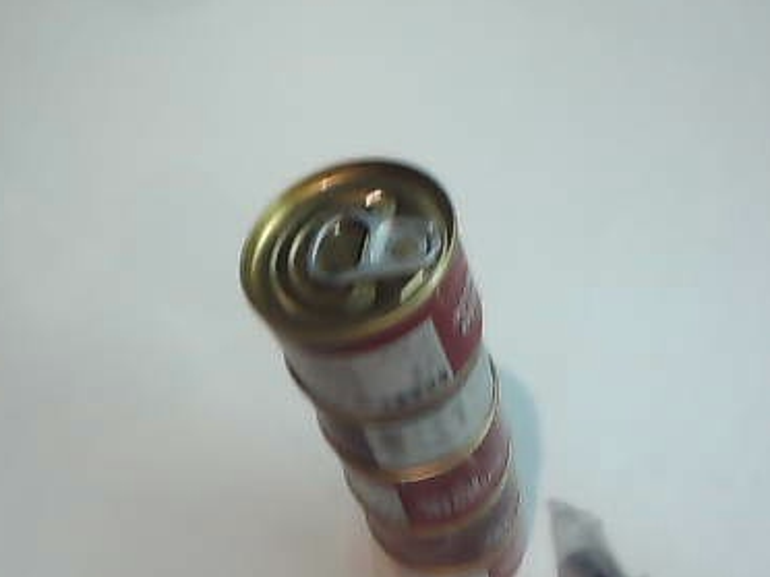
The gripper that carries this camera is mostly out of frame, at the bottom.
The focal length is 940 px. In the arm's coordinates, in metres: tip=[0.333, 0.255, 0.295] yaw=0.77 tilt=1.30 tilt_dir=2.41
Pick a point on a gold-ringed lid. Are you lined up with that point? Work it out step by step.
Gold-ringed lid: pixel (352, 251)
Where the gripper would land if lowered vertically: below the picture
Offset right in the picture ≈ 0.005 m
Offset up in the picture ≈ 0.108 m
Picture right, in the arm's axes = (cos(yaw), sin(yaw)) = (cos(0.77), sin(0.77)) = (0.718, 0.696)
Picture up, in the arm's axes = (-sin(yaw), cos(yaw)) = (-0.696, 0.718)
Move = offset right × picture right + offset up × picture up = 0.005 × (0.718, 0.696) + 0.108 × (-0.696, 0.718) = (-0.072, 0.081) m
New position = tip + move = (0.333, 0.255) + (-0.072, 0.081) = (0.261, 0.336) m
Distance to move = √((-0.072)² + 0.081²) = 0.108 m
Lined up (within 0.02 m)? 0.108 ≥ 0.02, so no
